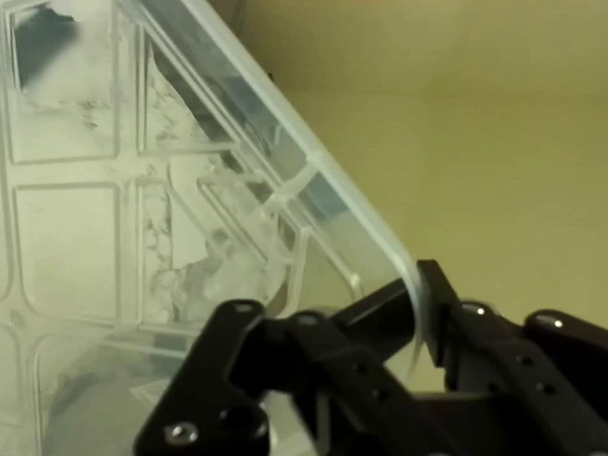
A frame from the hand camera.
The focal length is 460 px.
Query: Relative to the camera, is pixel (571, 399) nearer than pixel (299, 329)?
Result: yes
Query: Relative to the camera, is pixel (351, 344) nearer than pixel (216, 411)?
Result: no
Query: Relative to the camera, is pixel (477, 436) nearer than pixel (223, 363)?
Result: yes
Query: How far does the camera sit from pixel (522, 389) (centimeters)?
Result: Roughly 8.6 cm.
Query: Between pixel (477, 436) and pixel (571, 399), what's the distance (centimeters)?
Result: Somewhere around 2.3 cm.
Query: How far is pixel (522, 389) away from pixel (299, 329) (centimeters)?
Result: The distance is about 5.3 cm.
